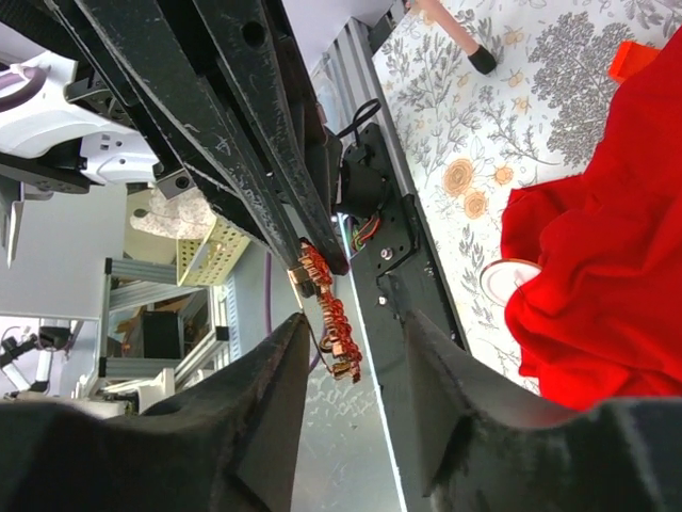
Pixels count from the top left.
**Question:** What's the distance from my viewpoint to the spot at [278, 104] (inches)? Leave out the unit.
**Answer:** 5.9

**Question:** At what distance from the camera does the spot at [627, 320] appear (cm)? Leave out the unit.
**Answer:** 26.8

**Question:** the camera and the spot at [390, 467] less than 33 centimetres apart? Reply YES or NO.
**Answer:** NO

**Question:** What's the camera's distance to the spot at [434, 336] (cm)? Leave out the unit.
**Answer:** 11.2

